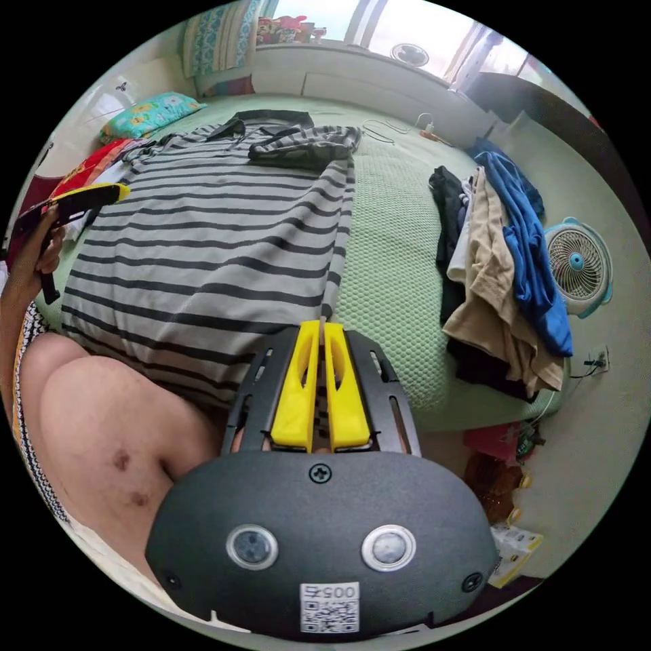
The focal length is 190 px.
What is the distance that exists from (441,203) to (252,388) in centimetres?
40.4

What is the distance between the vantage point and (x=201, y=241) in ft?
0.582

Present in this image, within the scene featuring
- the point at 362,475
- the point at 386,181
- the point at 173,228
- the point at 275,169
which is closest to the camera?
the point at 362,475

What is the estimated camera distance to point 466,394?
0.663 ft

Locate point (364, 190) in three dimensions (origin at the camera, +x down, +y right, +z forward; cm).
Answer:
(-22.8, 6.2, 26.1)

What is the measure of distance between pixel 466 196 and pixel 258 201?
34.7cm

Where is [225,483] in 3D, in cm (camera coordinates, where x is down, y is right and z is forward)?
(4.5, -2.9, 3.9)

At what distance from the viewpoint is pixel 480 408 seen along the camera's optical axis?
8.48 inches

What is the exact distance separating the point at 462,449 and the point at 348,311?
937 millimetres

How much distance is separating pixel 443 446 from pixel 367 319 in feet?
2.699

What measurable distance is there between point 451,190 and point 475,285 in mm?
249

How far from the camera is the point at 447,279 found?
22.2 centimetres

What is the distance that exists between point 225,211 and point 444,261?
309 millimetres

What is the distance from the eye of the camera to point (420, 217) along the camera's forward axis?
26.3 centimetres

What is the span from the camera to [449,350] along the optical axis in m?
0.196

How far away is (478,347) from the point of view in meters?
0.161

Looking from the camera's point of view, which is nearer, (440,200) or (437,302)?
(437,302)

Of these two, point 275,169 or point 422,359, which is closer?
point 422,359

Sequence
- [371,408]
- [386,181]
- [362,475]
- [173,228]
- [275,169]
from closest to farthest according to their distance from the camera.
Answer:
[362,475], [371,408], [173,228], [275,169], [386,181]

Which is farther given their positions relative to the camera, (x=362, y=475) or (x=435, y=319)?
(x=435, y=319)

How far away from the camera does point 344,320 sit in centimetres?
19.0

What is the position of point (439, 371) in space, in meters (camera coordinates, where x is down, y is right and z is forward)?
(0.050, 0.130, 0.193)

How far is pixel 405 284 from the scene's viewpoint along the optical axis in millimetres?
216
